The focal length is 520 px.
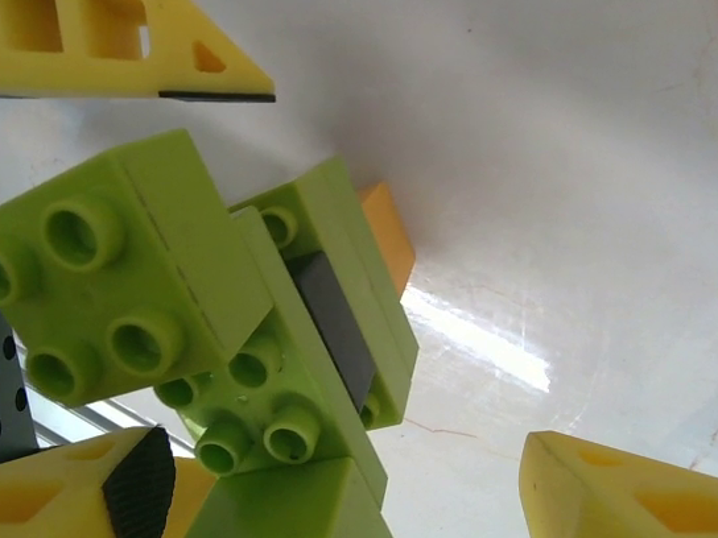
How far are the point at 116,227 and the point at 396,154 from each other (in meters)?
0.13

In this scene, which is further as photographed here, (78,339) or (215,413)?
(215,413)

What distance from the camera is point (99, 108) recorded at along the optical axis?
7.80 inches

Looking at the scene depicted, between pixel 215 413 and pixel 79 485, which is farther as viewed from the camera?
pixel 215 413

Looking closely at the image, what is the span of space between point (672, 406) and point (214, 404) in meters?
0.17

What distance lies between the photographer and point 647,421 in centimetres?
19.4

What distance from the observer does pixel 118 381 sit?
2.75 inches

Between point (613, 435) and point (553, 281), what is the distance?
0.219ft

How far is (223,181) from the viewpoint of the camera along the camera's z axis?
19.7 cm

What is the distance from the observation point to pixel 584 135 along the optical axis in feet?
0.54

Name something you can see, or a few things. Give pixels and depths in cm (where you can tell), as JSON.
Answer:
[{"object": "dark brick", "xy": [333, 326]}, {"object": "orange brick", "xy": [387, 234], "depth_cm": 17.1}]

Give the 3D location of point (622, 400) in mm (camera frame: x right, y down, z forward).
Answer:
(96, 48, 193)

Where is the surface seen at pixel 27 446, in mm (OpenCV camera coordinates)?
(-95, 51, 143)

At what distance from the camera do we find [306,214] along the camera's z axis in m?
0.11

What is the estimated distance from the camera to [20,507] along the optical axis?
0.233 feet

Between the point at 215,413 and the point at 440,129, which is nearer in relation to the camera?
the point at 215,413

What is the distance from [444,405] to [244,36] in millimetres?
158

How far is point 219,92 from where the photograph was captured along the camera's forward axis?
0.302 feet
